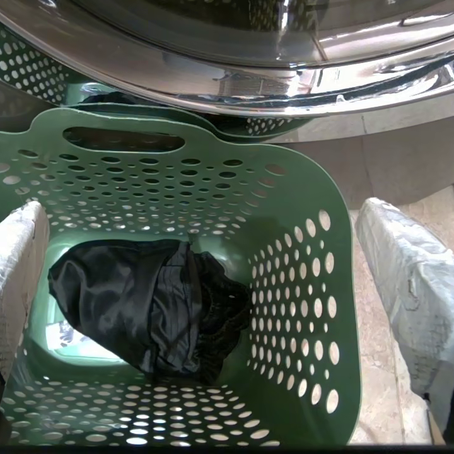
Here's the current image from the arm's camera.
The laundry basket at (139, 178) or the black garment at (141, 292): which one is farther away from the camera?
The black garment
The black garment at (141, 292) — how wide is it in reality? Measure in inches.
6.9 inches
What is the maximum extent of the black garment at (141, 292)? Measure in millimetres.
260 millimetres
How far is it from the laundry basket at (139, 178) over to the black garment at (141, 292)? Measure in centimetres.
15.6 centimetres
